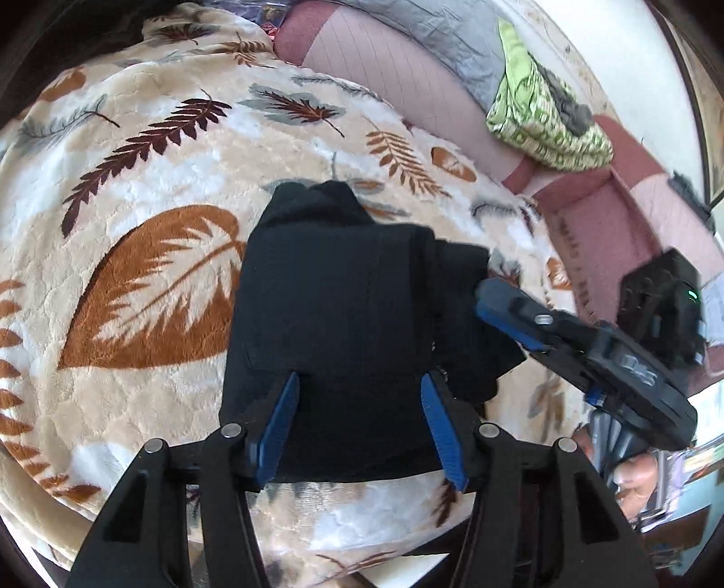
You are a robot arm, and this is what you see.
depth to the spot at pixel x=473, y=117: 53.1 cm
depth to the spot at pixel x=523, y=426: 26.7 cm
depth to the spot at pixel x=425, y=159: 41.8 cm
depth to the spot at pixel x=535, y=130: 45.0 cm
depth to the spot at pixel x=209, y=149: 20.1 cm
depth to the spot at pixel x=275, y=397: 9.2 cm
